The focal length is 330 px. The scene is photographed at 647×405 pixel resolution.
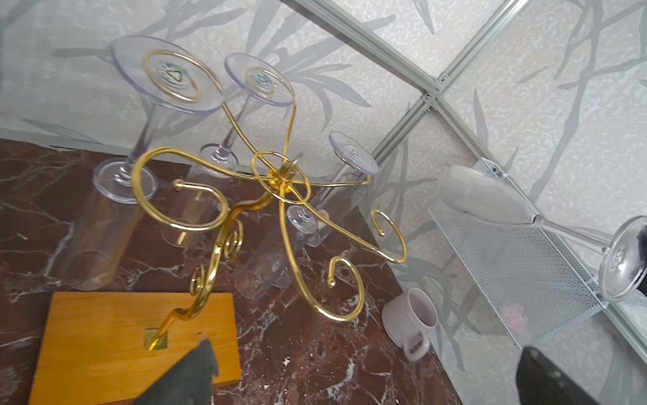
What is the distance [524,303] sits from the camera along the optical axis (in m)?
0.669

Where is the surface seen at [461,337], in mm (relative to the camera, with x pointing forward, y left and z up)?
(820, -358, -322)

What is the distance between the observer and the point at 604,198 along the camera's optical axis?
610 mm

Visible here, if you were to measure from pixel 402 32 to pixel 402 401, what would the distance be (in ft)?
2.366

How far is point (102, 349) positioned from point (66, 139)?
1.141ft

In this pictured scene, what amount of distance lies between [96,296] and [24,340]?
67mm

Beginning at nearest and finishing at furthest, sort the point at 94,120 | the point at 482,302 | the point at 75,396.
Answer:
1. the point at 75,396
2. the point at 94,120
3. the point at 482,302

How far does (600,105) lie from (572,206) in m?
0.211

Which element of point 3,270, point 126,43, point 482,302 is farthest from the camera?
point 482,302

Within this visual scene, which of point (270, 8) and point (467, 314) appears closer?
point (270, 8)

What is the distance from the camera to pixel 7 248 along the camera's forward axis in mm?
443

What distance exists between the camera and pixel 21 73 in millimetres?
501

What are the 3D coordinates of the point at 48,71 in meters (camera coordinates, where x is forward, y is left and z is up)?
(0.512, 0.390, 0.179)

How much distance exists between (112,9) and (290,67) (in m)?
0.293

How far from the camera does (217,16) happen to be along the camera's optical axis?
539 mm

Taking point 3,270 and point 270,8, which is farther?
point 270,8

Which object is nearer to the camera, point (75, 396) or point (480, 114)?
point (75, 396)

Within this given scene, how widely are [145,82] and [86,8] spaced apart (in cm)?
36.4

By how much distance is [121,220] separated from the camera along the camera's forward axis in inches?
12.25

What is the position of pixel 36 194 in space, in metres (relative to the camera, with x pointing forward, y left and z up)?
(0.499, 0.386, 0.014)

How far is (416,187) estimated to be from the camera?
938 mm

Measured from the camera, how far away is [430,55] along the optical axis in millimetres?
787

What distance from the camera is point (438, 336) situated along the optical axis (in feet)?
2.838
